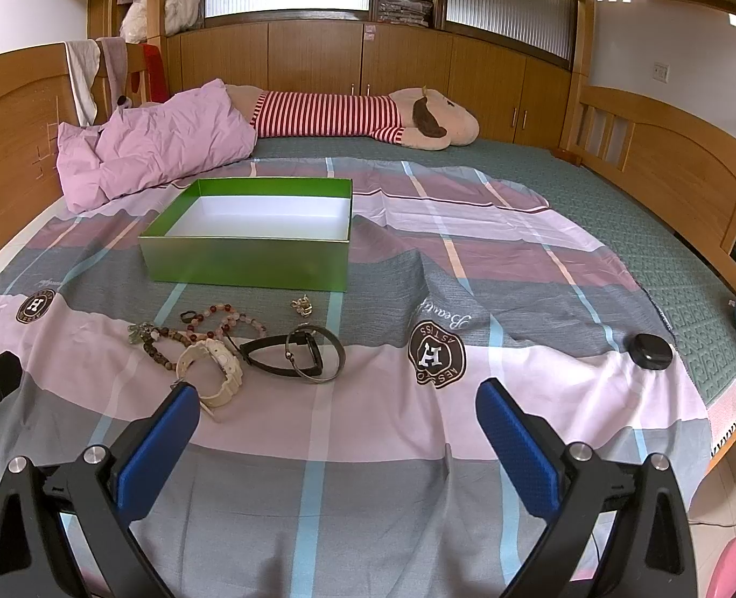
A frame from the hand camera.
depth of the spot at pixel column 440, row 248
I need it in millimetres. Format: JSON
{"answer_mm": 505}
Tell me which of the spot at pixel column 366, row 71 and the spot at pixel column 362, row 493 sits nearer to the lens. Format: JSON
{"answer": "spot at pixel column 362, row 493"}
please estimate depth for the spot at pixel column 503, row 128
I need it in millimetres. Format: JSON
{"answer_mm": 1309}
